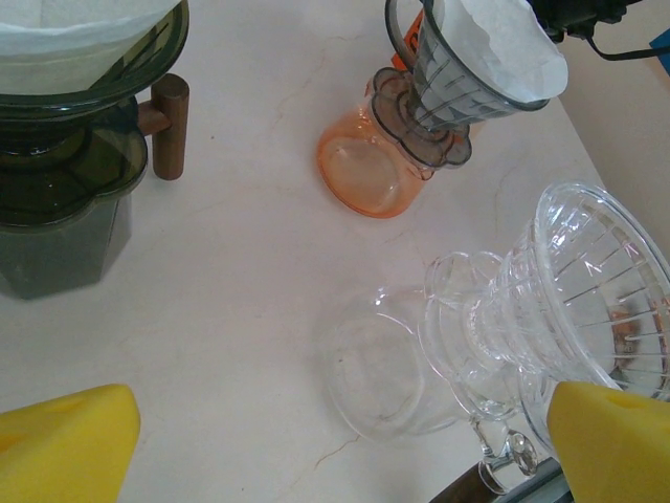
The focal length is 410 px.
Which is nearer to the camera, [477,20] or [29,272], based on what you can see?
[29,272]

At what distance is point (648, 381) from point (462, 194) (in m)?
0.301

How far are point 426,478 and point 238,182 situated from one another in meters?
0.264

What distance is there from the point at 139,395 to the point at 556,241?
0.238 meters

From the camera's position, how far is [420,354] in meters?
0.343

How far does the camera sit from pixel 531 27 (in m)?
0.270

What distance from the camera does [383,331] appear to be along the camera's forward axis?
13.15 inches

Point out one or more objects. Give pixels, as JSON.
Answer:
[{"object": "clear dripper", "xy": [587, 282]}]

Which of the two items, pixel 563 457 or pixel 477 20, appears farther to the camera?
pixel 477 20

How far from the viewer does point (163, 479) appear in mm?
224

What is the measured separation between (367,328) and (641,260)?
0.616ft

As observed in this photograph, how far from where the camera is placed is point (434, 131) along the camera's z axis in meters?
0.315

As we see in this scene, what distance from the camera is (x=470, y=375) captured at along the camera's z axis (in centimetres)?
21.6

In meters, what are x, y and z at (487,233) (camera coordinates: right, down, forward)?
(0.167, -0.020, 0.452)

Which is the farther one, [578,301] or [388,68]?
[388,68]

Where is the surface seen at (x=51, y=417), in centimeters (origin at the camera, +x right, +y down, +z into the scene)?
(-5.2, 3.0, 7.5)

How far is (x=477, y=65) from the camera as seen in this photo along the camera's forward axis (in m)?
0.233

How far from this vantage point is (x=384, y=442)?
29.5 centimetres
